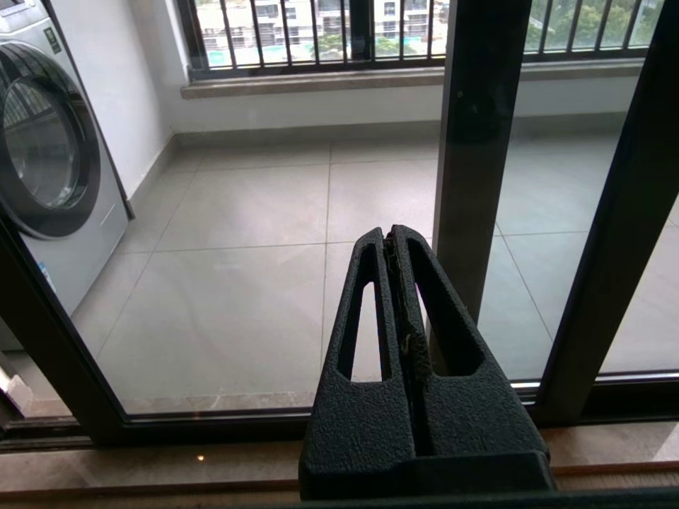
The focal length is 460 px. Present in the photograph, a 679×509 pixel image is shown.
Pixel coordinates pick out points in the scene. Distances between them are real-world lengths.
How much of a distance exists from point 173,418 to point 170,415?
0.50 inches

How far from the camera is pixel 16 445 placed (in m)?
0.959

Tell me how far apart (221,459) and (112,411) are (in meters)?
0.251

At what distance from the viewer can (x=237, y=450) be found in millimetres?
953

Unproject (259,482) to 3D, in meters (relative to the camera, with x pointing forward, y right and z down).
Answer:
(0.898, -0.157, 0.453)

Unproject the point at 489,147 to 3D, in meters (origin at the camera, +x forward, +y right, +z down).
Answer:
(0.606, 0.203, -0.145)

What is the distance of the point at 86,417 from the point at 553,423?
1004 mm

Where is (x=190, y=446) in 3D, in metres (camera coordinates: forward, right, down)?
(0.959, -0.313, 0.405)

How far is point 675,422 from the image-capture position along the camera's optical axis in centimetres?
97.3

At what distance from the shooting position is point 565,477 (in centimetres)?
91.1

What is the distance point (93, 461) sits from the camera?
3.080 ft

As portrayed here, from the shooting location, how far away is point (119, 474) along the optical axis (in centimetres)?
91.1

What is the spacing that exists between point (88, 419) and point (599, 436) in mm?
1097

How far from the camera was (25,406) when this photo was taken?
1029 mm

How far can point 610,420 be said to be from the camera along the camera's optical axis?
38.81 inches

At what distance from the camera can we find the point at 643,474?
35.57 inches
